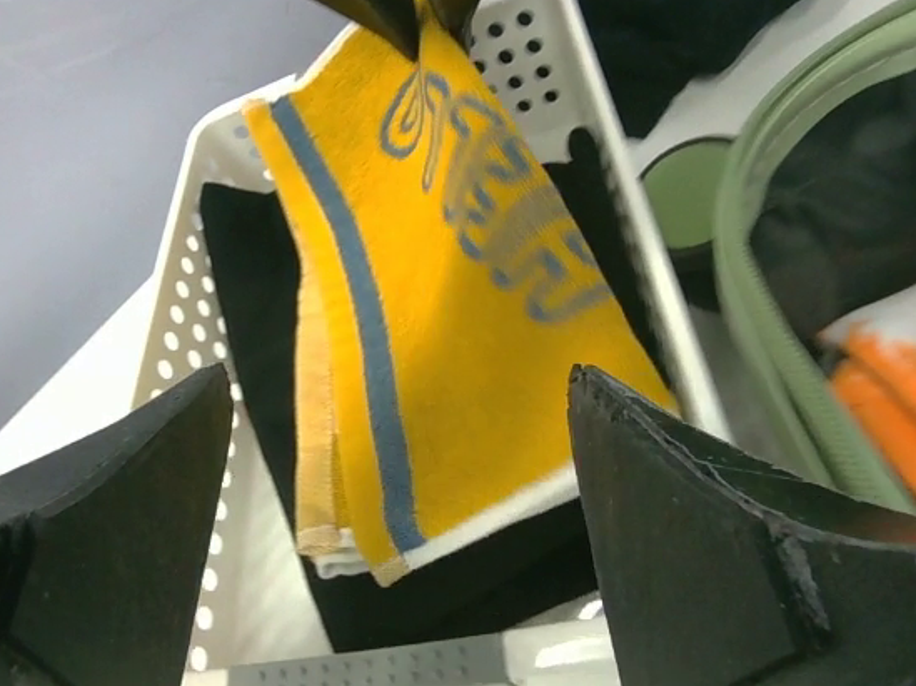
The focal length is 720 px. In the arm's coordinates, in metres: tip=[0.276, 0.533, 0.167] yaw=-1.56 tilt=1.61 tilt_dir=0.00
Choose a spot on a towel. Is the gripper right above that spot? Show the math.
Towel: at (469, 304)
Where the gripper would land: (554, 596)
Error right in the image ≈ -0.003 m
Error up in the image ≈ 0.079 m
Image right, in the arm's axes = (cos(yaw), sin(yaw)) = (cos(-1.56), sin(-1.56)) = (0.011, -1.000)
Image up, in the arm's axes = (-sin(yaw), cos(yaw)) = (1.000, 0.011)
Move = error right × image right + error up × image up = -0.003 × (0.011, -1.000) + 0.079 × (1.000, 0.011) = (0.079, 0.004) m
New position = tip + move = (0.276, 0.533) + (0.079, 0.004) = (0.355, 0.537) m
Length of the move = √(0.079² + 0.004²) = 0.079 m
Lined up (within 0.02 m)? 0.079 ≥ 0.02, so no
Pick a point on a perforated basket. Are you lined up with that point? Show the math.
Perforated basket: at (259, 621)
Where the gripper would land: (554, 596)
Error right in the image ≈ -0.123 m
Error up in the image ≈ 0.009 m (measured parallel to the ground, though from here the point appears below the landing spot)
Image right, in the arm's axes = (cos(yaw), sin(yaw)) = (cos(-1.56), sin(-1.56)) = (0.011, -1.000)
Image up, in the arm's axes = (-sin(yaw), cos(yaw)) = (1.000, 0.011)
Move = error right × image right + error up × image up = -0.123 × (0.011, -1.000) + 0.009 × (1.000, 0.011) = (0.008, 0.123) m
New position = tip + move = (0.276, 0.533) + (0.008, 0.123) = (0.284, 0.656) m
Length of the move = √(0.008² + 0.123²) = 0.123 m
Lined up (within 0.02 m)? 0.123 ≥ 0.02, so no
